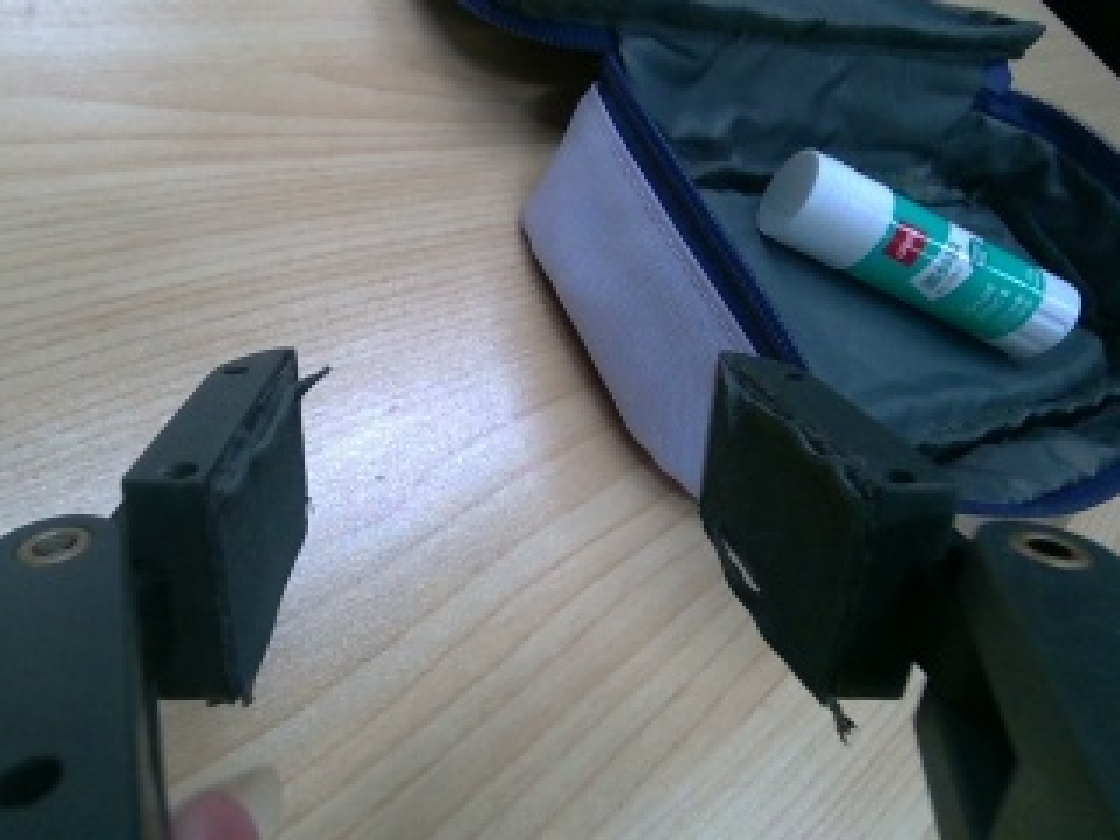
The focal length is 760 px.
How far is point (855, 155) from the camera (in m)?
0.253
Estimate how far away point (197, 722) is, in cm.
11.7
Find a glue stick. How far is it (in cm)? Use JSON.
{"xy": [831, 215], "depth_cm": 20.5}
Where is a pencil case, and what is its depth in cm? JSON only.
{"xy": [873, 78], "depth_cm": 23.9}
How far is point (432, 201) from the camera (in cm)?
18.7
